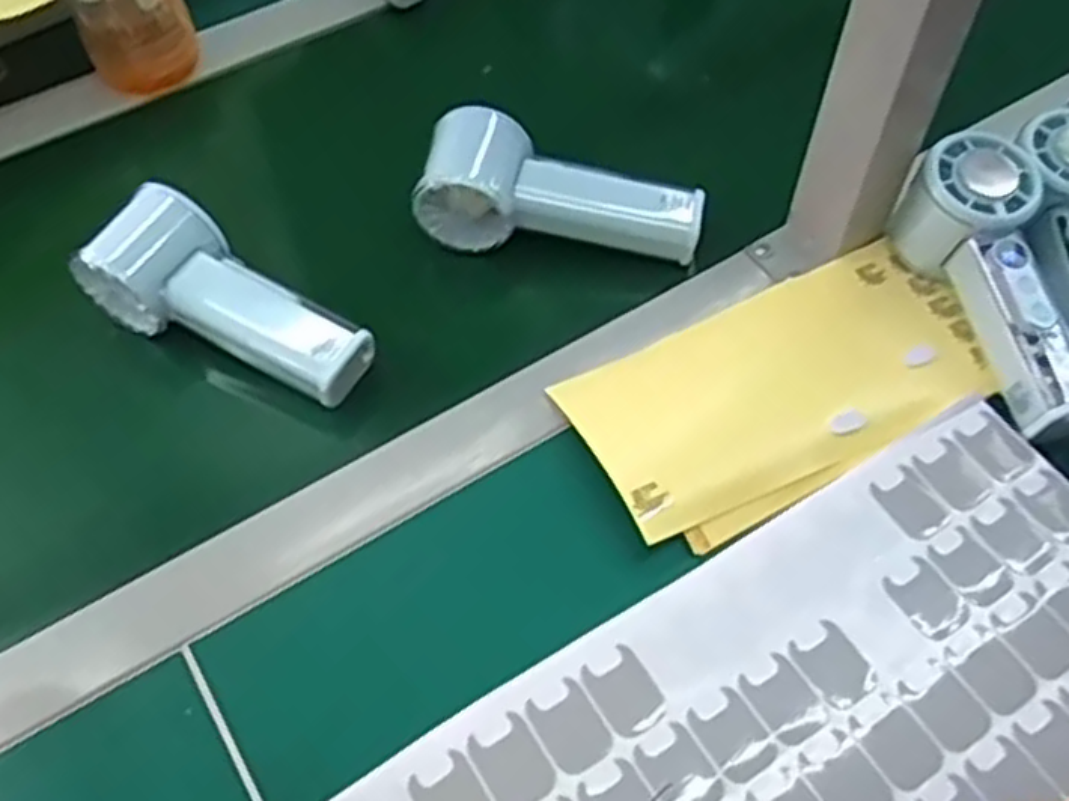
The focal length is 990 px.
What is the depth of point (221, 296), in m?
0.471
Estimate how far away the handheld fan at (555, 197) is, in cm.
52.6
